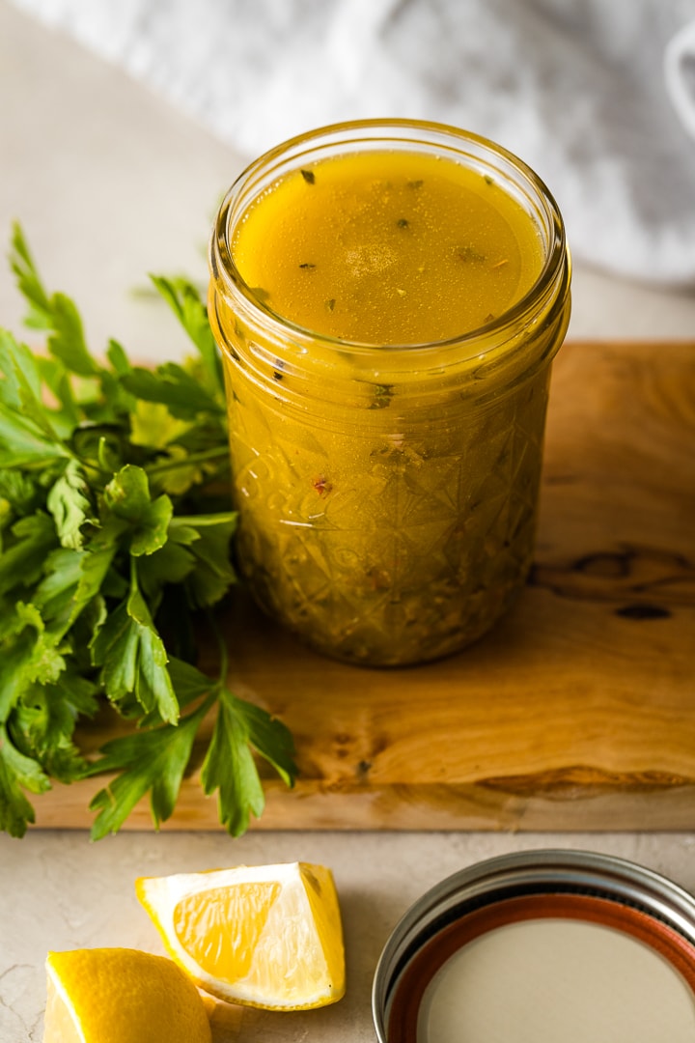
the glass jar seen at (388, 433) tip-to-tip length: 0.109 m
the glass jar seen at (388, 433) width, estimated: 0.063 m
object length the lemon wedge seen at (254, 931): 0.043 m
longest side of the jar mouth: 0.069 m
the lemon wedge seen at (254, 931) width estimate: 0.028 m
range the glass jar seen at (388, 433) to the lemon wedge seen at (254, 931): 0.102 m
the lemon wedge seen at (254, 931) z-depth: 0.397 m
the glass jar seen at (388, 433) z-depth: 0.383 m
